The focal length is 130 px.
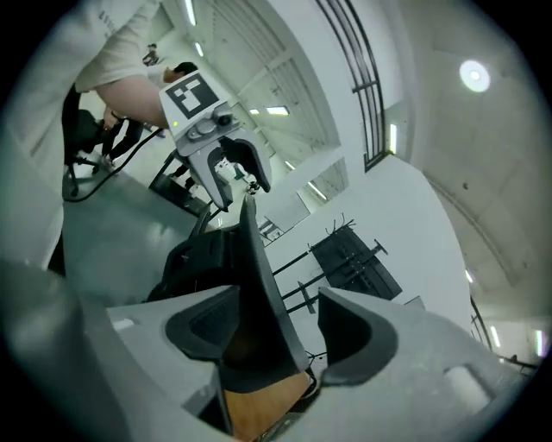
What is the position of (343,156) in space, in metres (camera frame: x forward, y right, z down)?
(1.823, 1.048, -1.023)

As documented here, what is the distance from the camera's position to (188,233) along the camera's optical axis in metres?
1.346

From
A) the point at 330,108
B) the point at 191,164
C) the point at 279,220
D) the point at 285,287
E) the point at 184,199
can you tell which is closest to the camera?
the point at 191,164

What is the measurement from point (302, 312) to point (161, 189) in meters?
2.475

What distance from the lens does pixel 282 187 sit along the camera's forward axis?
1949 millimetres

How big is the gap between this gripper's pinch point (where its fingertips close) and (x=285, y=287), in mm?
2068

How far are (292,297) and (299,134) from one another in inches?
149.35

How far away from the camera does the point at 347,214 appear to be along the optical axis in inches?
83.19

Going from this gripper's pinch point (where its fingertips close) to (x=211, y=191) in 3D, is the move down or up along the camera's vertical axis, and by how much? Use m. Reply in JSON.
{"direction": "up", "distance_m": 0.097}

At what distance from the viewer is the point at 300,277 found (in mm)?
1865

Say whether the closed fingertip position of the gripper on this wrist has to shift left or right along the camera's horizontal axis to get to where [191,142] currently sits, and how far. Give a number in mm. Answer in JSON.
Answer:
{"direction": "left", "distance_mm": 110}

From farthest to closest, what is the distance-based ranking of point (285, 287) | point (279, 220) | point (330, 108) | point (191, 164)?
point (279, 220)
point (285, 287)
point (330, 108)
point (191, 164)

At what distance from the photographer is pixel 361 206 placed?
203.1 centimetres

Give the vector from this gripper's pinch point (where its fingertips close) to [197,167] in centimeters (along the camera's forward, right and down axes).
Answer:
(5.3, -10.8, -13.0)

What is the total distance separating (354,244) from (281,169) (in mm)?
5331

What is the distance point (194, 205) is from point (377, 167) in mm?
3432

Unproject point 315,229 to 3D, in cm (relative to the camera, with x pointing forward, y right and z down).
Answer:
(230.8, 67.8, 15.2)

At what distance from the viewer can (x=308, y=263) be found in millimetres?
1910

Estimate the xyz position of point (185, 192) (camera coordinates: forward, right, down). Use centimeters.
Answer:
(165.0, -134.6, -40.8)

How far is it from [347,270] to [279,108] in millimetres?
3131

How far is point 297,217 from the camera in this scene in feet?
10.617

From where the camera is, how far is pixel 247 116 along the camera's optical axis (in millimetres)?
4658

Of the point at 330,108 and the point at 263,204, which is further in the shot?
the point at 263,204

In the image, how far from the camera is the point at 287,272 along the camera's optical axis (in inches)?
79.63

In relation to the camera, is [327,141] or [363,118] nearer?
[363,118]

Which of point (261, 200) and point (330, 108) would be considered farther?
point (261, 200)

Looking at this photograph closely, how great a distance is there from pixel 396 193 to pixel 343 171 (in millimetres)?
1025
